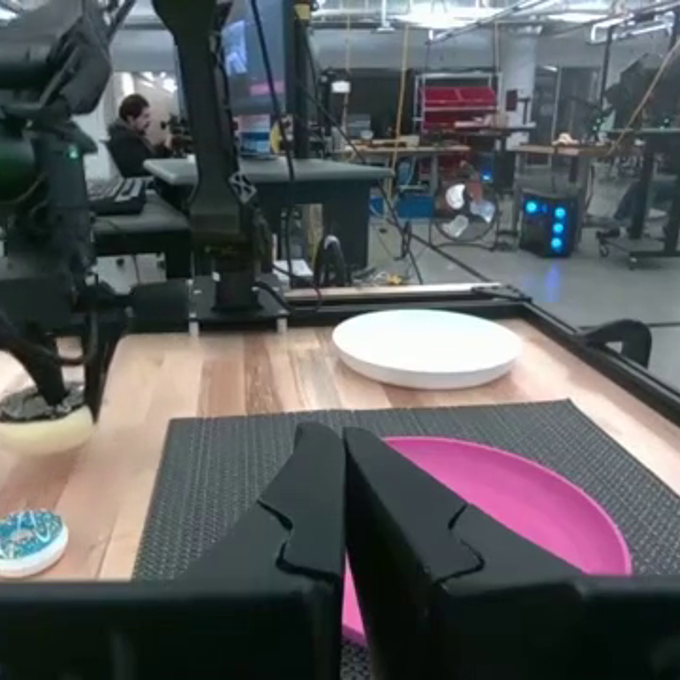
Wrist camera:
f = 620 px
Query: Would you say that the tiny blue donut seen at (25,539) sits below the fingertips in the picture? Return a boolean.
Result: true
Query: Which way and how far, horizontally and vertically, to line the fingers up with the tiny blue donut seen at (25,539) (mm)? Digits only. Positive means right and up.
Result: (-160, -174)
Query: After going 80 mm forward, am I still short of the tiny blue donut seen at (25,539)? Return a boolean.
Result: true
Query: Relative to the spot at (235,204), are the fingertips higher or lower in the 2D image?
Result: lower
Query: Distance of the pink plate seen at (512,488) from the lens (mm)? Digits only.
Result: 398
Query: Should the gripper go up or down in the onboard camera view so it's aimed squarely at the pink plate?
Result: down
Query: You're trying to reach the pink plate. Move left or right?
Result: right
